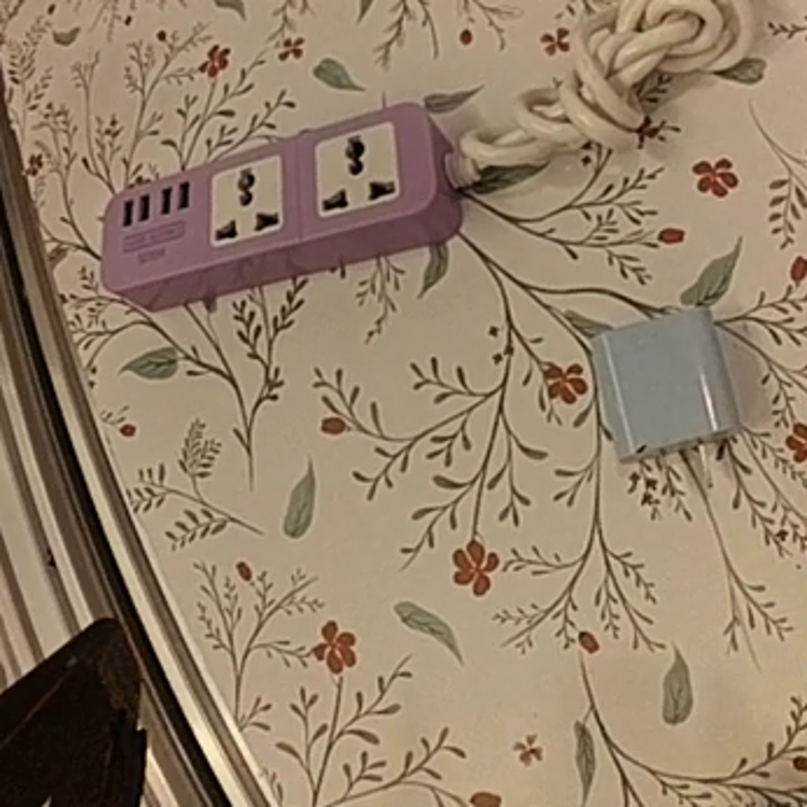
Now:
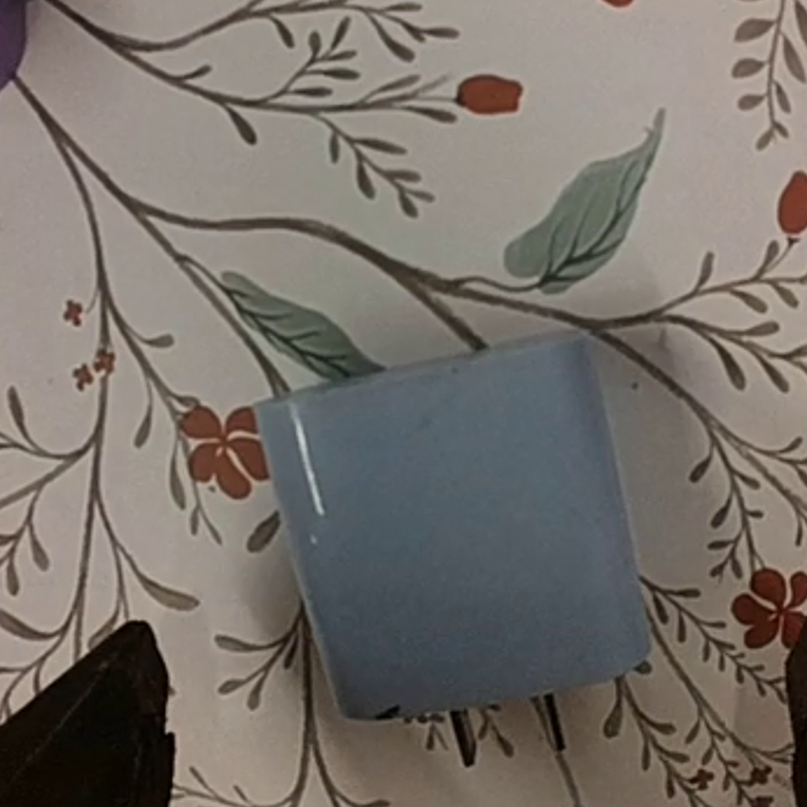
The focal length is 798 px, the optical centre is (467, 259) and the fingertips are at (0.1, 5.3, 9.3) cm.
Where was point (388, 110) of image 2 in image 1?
[631, 244]
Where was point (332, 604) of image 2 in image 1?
[620, 405]
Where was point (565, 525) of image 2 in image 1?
[704, 368]
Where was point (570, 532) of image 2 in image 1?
[706, 376]
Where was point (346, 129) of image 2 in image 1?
[615, 252]
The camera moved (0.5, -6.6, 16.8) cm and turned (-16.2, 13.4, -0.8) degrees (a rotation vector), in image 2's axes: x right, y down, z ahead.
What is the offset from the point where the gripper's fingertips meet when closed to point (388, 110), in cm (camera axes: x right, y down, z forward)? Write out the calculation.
Same point in image 1: (631, 244)
Lens distortion: small
With the camera's turn undone = (631, 244) rotated by (16.2, -13.4, 0.8) degrees = (446, 14)
Parallax in y = 14 - 110 = -96 px
Pixels from centre = 14 - 259 = -245 px
Depth = (focal length × move down - pixels from centre × move ahead) / parallax = (798 × (-6.6) - (-245) × 16.8) / (-96) = (-5266.8 - (-4116)) / (-96) = -1150.8 / (-96) = 12.0 cm
Right of the camera = (x - centre x) × depth / focal length = (388 - 467) × 12.0 / 798 = -1.2 cm
Down from the camera = (y - centre y) × depth / focal length = (110 - 259) × 12.0 / 798 = -2.2 cm
Offset = (right, down, depth) - fingertips = (-1.2, -2.2, 12.0) - (0.1, 5.3, 9.3) = (-1.3, -7.5, 2.7) cm
Would closing now pinch that exact spot? no
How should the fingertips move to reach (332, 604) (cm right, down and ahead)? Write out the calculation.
Same point in image 1: (620, 405)
Lens distortion: large, but it has little effect on this depth
With the camera's turn undone = (620, 405) rotated by (16.2, -13.4, 0.8) degrees = (429, 177)
Parallax in y = 177 - 604 = -427 px
Pixels from centre = 177 - 259 = -82 px
Depth = (focal length × move down - pixels from centre × move ahead) / parallax = (798 × (-6.6) - (-82) × 16.8) / (-427) = (-5266.8 - (-1377.6)) / (-427) = -3889.2 / (-427) = 9.1 cm
Right of the camera ≈ -1.7 cm
Down from the camera ≈ 4.3 cm
Offset = (right, down, depth) - fingertips = (-1.7, 4.3, 9.1) - (0.1, 5.3, 9.3) = (-1.8, -1.0, -0.2) cm
Would closing now pinch that exact spot? maybe
